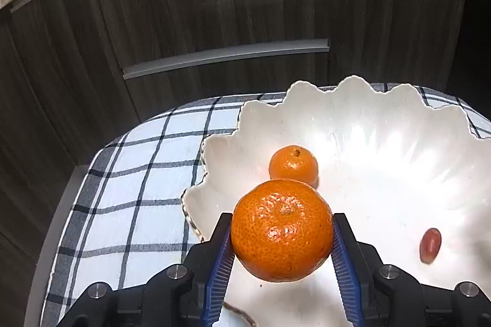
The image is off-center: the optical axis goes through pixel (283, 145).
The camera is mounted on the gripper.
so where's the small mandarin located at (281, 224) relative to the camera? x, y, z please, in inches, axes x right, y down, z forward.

[0.0, 1.1, 3.9]

